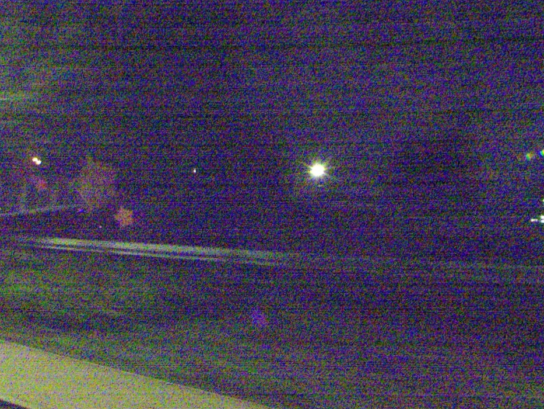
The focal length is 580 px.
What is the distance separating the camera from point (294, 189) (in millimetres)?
28706

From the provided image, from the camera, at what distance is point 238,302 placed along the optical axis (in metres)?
10.7

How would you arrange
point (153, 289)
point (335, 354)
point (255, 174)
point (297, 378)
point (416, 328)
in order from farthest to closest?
point (255, 174)
point (153, 289)
point (416, 328)
point (335, 354)
point (297, 378)

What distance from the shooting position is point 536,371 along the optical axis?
7486mm

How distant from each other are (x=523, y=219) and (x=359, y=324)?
12.2 m

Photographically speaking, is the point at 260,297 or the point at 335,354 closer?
the point at 335,354

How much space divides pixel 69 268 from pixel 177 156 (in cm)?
344

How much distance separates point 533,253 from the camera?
54.0 feet

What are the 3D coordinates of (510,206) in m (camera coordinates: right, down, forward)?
(7.41, 0.16, 20.22)

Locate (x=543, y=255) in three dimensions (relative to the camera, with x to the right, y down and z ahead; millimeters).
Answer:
(6957, 1345, 16619)

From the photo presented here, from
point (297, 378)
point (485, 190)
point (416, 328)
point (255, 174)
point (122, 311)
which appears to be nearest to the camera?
point (297, 378)

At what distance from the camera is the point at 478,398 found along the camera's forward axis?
22.6ft

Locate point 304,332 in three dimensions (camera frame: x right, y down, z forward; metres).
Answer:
(0.50, 1.95, 9.25)

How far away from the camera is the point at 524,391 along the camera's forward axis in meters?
7.04

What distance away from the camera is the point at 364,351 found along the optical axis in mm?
8428

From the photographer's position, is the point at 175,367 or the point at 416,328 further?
the point at 416,328

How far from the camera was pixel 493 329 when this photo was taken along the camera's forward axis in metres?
8.72

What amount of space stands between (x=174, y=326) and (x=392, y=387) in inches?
151

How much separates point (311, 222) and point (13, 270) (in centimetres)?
1139

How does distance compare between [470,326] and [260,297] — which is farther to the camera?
[260,297]

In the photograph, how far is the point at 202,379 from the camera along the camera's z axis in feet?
25.1

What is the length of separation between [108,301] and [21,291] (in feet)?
5.44

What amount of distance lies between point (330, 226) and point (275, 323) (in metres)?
11.5
